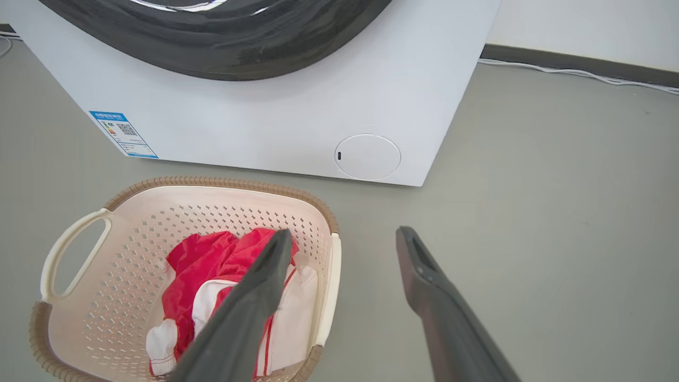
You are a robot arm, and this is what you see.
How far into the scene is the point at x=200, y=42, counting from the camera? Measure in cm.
about 30.0 cm
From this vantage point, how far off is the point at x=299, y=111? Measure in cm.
about 38.9 cm
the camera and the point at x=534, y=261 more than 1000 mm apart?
no
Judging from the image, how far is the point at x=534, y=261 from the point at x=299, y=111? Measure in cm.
about 45.7 cm
